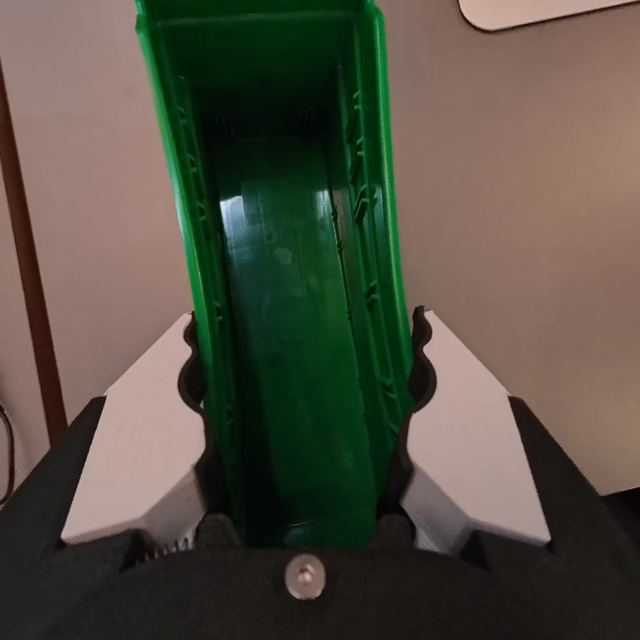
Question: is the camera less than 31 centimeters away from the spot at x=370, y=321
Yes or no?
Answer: Yes.

